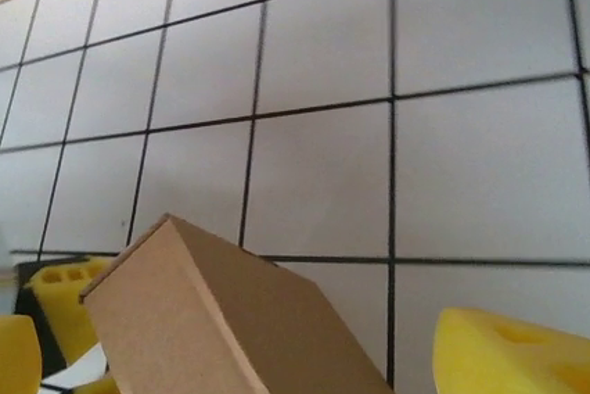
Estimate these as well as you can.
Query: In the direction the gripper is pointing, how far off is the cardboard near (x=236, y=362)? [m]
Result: 0.056
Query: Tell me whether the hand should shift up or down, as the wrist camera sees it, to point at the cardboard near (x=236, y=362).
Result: down
